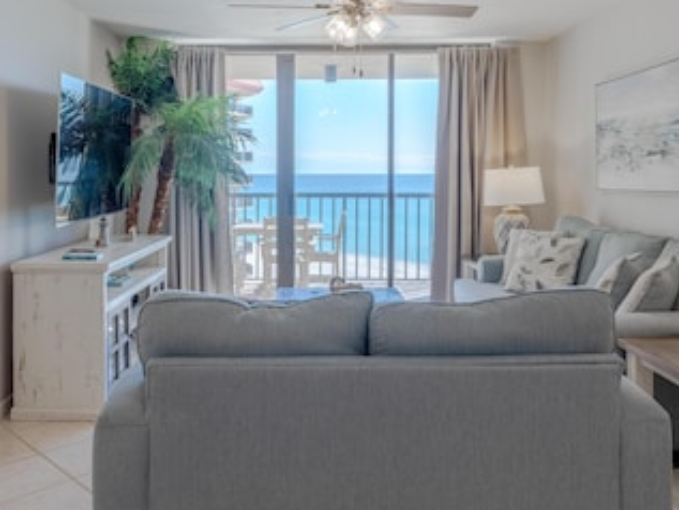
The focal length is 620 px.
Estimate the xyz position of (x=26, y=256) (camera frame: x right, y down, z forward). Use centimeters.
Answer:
(-181, 0, 349)

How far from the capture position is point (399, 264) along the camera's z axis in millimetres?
6553

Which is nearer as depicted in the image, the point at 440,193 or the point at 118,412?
the point at 118,412

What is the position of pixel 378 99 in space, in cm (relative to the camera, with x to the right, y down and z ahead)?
(34, -142, 552)

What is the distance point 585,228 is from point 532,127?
4.60 feet

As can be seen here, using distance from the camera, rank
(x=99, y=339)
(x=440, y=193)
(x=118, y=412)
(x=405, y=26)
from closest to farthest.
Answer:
1. (x=118, y=412)
2. (x=99, y=339)
3. (x=405, y=26)
4. (x=440, y=193)

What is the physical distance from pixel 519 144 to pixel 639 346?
3.06 m

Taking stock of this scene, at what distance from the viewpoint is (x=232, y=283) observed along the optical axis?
17.3 feet

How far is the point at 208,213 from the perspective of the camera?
4889 millimetres

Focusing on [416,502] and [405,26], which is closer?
[416,502]

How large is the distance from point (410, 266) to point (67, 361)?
13.0 ft

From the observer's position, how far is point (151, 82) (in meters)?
4.50

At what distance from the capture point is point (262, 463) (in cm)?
164

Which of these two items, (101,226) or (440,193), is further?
(440,193)

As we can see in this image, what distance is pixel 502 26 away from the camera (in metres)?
4.68

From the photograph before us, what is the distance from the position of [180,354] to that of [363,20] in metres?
2.03

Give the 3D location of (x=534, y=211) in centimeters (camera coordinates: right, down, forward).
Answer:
(164, -40, 537)

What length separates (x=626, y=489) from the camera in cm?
171

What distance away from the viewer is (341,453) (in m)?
1.65

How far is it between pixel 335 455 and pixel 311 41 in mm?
4143

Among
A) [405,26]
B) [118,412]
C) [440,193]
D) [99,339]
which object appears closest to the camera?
[118,412]

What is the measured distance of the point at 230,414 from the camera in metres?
1.61

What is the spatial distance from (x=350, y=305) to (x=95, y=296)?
76.8 inches
